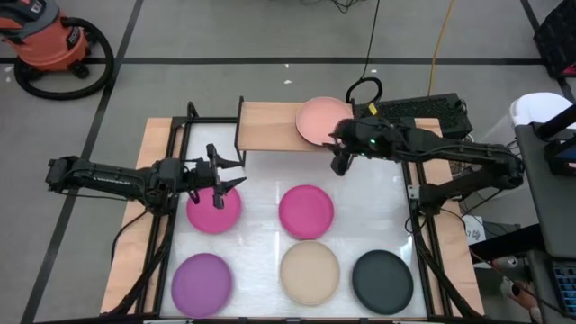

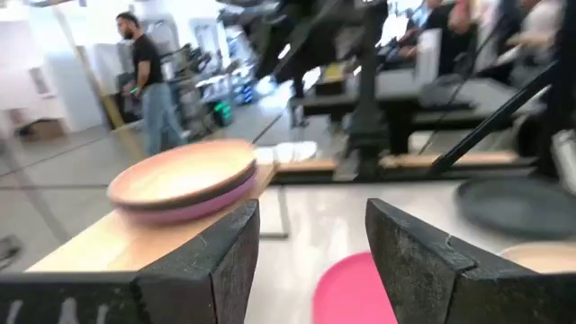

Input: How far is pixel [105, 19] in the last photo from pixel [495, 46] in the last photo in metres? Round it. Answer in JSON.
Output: {"value_m": 5.6}
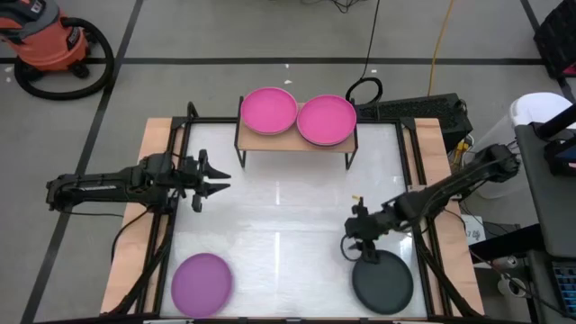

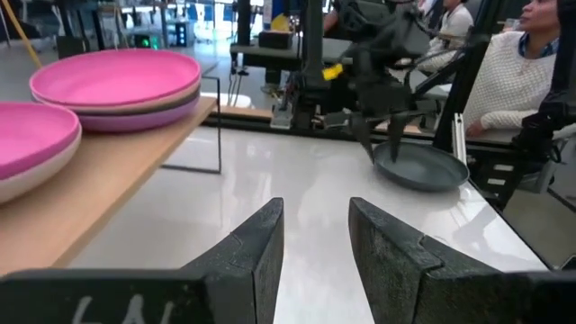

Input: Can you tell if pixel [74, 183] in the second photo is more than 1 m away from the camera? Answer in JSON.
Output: {"value": true}
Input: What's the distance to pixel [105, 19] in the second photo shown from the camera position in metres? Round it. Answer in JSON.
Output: {"value_m": 4.8}
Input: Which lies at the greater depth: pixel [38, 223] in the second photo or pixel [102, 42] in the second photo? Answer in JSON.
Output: {"value": "pixel [102, 42] in the second photo"}
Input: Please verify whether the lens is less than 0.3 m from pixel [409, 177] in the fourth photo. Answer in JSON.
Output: {"value": false}
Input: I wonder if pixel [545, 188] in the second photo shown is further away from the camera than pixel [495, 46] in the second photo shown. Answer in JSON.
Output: {"value": false}
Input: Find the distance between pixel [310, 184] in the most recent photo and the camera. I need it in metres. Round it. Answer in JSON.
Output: {"value_m": 0.5}
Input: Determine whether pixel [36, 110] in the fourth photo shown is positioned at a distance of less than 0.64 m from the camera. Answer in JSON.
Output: {"value": true}
